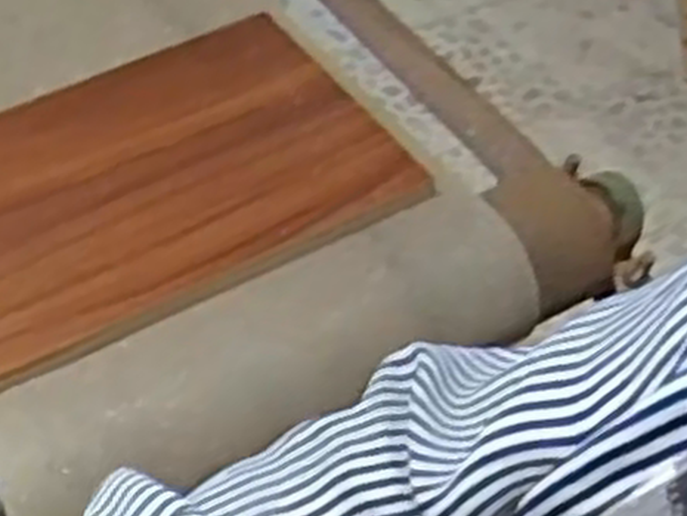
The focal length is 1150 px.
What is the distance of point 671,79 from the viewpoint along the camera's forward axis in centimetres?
231.7

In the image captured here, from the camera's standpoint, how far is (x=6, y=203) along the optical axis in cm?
83.2

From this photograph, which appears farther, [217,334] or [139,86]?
[139,86]

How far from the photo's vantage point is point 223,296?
783mm

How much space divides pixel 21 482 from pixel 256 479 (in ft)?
1.007

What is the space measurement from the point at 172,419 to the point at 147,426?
17 millimetres

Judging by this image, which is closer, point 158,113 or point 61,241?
point 61,241

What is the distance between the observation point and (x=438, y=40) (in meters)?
2.503

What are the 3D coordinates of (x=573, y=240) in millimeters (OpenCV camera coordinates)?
(168, -13, 867)

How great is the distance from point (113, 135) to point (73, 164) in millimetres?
43

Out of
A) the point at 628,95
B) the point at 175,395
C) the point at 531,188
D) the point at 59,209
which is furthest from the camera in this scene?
the point at 628,95

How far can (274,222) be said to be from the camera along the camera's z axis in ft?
2.720

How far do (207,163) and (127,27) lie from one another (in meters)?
0.289

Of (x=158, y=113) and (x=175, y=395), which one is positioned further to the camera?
(x=158, y=113)

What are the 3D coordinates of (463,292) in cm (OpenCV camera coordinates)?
(8.2, 2.3, 80.7)

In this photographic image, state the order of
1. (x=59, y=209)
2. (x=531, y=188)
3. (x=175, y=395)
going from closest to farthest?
(x=175, y=395) < (x=59, y=209) < (x=531, y=188)

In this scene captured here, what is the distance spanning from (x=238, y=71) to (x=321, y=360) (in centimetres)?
28.2

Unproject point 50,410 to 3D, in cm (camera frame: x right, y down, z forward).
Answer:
(-18.5, 9.7, 71.4)

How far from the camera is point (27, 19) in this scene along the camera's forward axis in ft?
3.542

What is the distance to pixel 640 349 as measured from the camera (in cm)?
41.1

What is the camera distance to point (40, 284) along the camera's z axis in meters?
0.766

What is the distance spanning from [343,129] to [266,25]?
154 millimetres

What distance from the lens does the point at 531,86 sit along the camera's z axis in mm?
2315
